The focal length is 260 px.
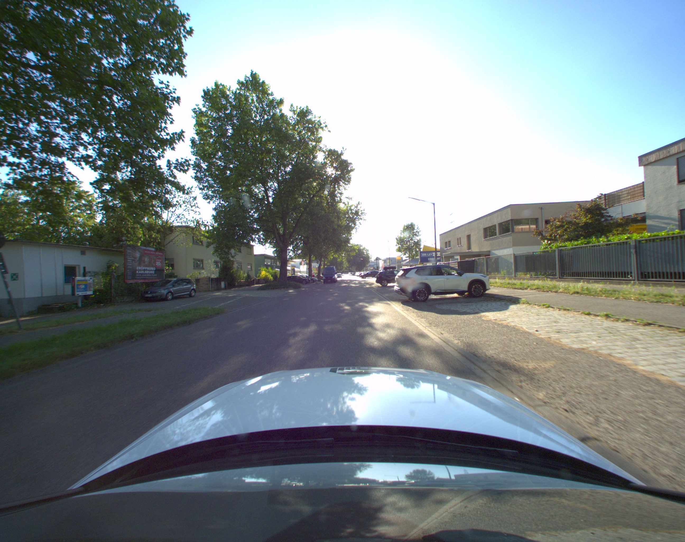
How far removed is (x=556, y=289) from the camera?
11564mm

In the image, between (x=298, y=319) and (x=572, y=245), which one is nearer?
(x=298, y=319)

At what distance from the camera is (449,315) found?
7.67 meters

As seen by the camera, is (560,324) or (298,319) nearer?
(560,324)

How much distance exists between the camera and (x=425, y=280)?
12.1 m

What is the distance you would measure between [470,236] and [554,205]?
11.1 m

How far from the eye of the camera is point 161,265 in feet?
67.5

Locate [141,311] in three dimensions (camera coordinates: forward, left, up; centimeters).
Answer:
(993, 797, -159)

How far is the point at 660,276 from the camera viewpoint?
36.5 feet

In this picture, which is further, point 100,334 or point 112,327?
point 112,327

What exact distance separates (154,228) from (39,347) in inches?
1163

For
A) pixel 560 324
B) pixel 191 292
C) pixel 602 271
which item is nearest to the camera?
pixel 560 324

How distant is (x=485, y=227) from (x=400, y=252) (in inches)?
1486

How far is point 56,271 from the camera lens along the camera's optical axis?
48.8 ft

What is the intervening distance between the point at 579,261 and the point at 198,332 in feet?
61.0

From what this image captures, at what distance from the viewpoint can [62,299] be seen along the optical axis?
15.1 meters

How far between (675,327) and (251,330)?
8944mm

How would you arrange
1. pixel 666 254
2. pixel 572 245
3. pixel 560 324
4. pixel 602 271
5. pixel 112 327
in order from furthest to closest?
pixel 572 245 > pixel 602 271 > pixel 666 254 > pixel 112 327 > pixel 560 324

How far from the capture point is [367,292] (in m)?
19.1

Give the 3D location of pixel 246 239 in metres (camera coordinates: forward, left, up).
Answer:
(24.92, 9.79, 2.85)

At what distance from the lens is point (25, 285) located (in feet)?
44.0

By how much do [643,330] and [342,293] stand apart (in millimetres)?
14309

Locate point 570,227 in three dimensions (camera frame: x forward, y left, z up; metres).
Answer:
(16.32, -14.18, 2.62)
